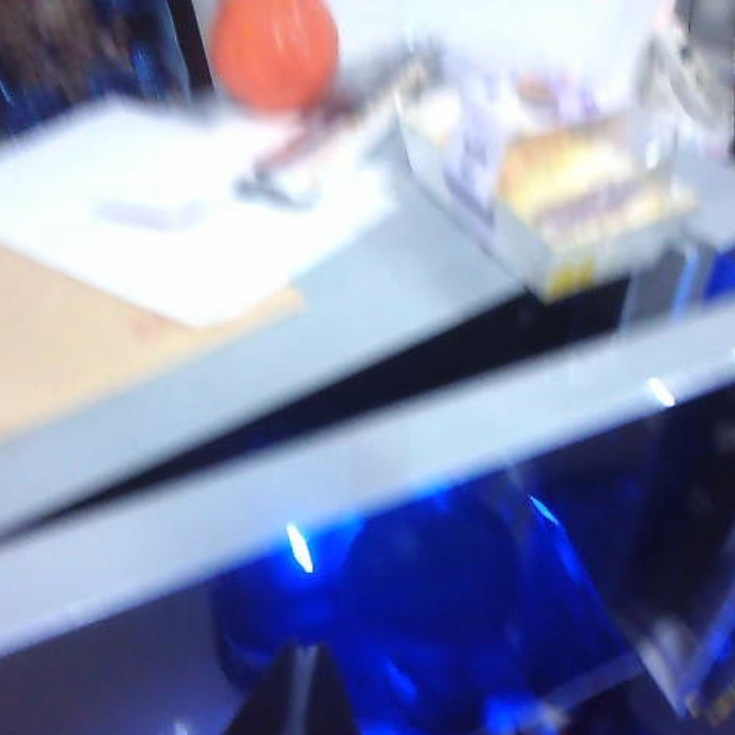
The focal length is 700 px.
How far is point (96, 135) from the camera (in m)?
0.42
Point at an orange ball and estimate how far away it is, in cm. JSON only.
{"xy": [271, 47], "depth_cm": 39.4}
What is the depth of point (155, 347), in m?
0.28
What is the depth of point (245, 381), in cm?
26.5
